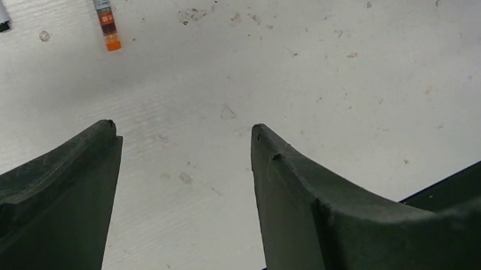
Does reaching the red pen at (102,5) mean moving the hand left or right?
=> left
From the tips of the fingers, how far forward along the approach axis is the red pen at (102,5)?
=> about 11.8 cm
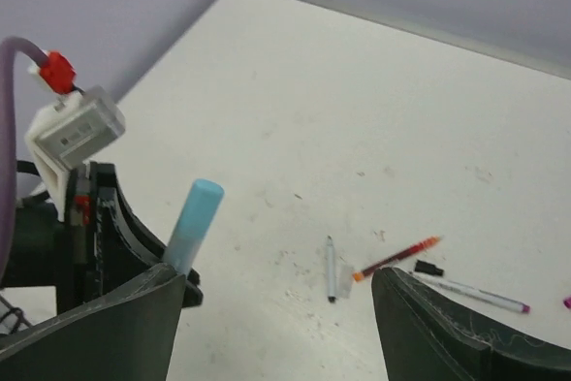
Does reaching the grey-white pen at (331,249) mean moving the hand left or right?
=> right
From the tips of the fingers, how far forward along the approach axis is the white pen at (485,296)?
=> about 15.6 cm
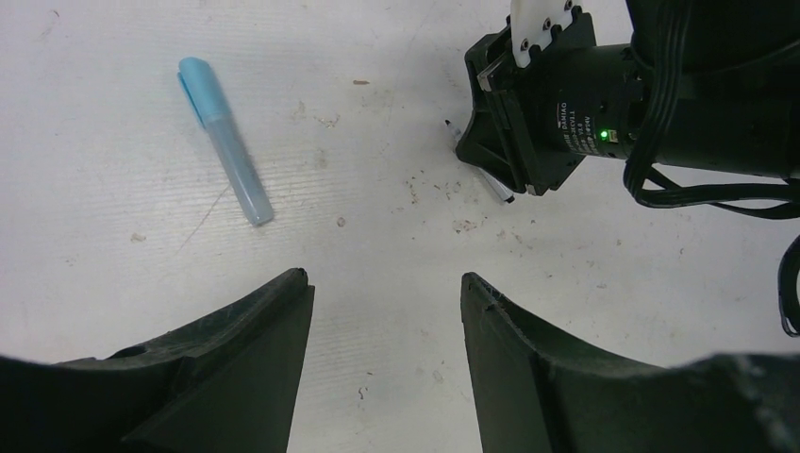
Does reaching the light-blue pen cap at (195,73) mean moving the hand left or right?
=> left
From the tips of the fingers, how far forward along the approach axis is the light-blue pen cap at (195,73)?
=> about 16.8 cm
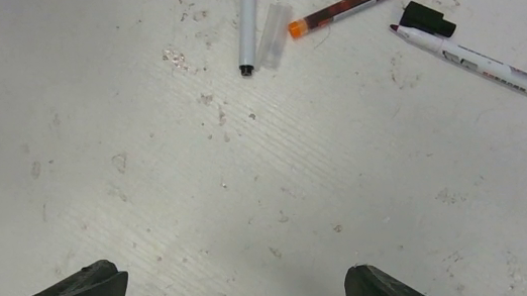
Does reaching the red translucent stick pen at (362,0) mean moving the hand left or right?
=> right
From the tips of the fingers, how far forward along the approach axis is the red translucent stick pen at (362,0)?
=> about 20.5 cm
